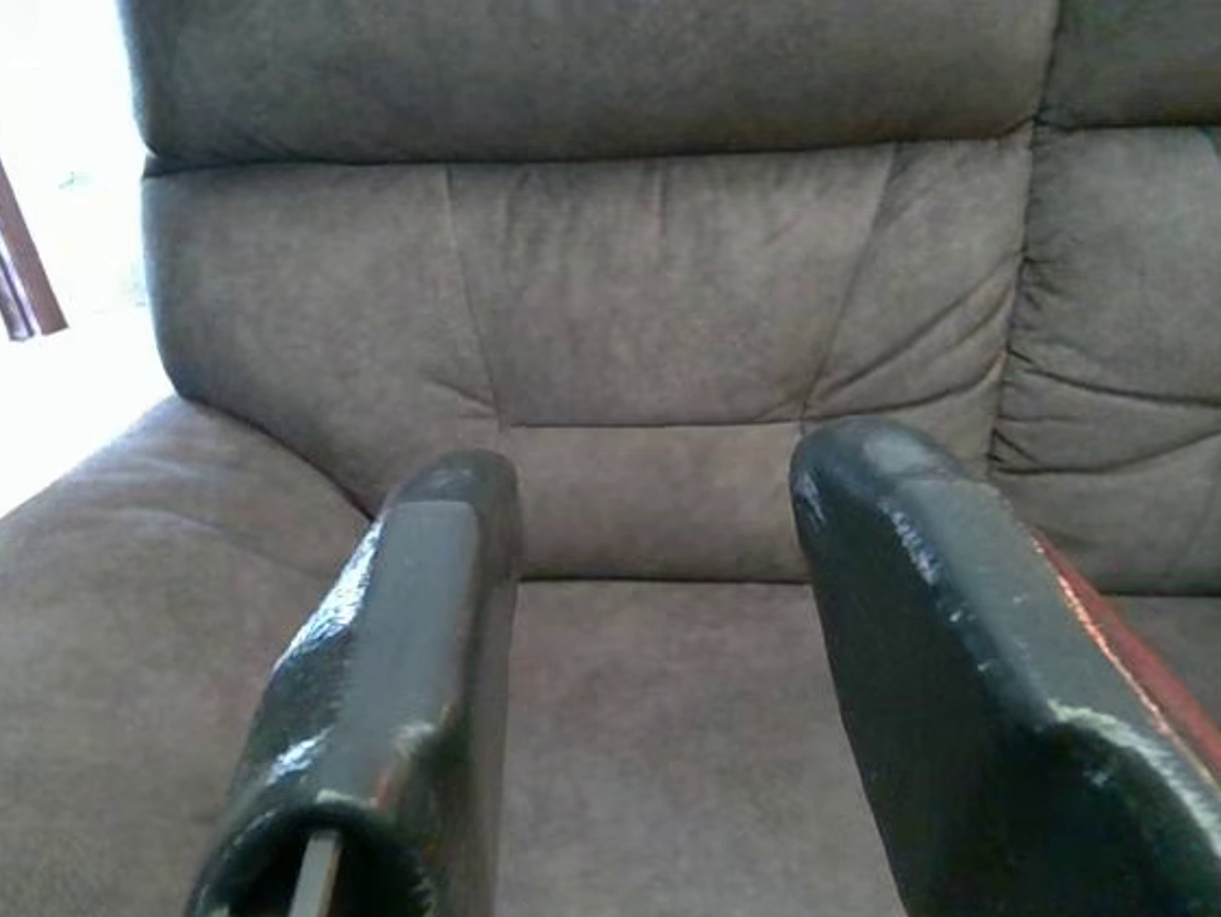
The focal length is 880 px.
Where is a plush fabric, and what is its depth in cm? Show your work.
Location: (253, 79)
Endpoints: (137, 82), (1039, 82)
Apparent size = 1039 − 137 = 902 px
Actual size ≈ 62.9 cm
Distance = focal length × actual size / apparent size = 880 × 62.9 / 902 = 61.4 cm
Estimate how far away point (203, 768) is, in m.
0.461
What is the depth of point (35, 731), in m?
0.427
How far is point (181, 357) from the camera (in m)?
0.689
